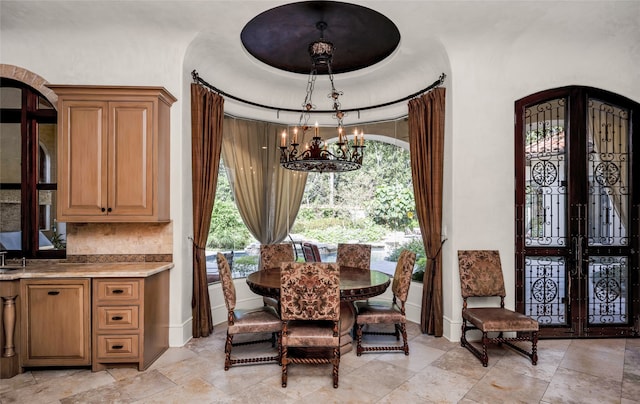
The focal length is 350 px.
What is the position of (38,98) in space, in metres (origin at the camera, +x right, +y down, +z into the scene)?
(-2.93, -1.08, 3.69)

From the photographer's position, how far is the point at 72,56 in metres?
3.65

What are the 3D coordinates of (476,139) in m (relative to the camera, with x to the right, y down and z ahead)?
(1.70, -0.68, 3.86)

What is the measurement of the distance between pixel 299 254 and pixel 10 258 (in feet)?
11.2

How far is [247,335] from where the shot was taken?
4016 millimetres

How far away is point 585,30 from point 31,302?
5798mm

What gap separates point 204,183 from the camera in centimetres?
405

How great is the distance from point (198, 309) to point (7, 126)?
2.74 m

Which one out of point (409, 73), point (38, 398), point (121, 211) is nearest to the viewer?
point (38, 398)

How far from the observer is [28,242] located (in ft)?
11.9

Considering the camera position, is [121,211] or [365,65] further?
[365,65]

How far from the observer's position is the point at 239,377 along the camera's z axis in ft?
9.78

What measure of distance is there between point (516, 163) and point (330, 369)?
9.57 ft

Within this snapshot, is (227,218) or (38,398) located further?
(227,218)

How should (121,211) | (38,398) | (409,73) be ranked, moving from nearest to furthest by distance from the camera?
1. (38,398)
2. (121,211)
3. (409,73)

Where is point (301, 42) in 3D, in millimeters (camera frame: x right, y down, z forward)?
(-205, -1770, 3939)

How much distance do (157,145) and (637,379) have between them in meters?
4.67

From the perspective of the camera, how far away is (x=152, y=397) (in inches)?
105

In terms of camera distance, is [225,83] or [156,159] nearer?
[156,159]

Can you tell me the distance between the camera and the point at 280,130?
536cm

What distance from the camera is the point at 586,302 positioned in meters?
3.91

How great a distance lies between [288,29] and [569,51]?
308 cm

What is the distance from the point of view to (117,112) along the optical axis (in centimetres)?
334
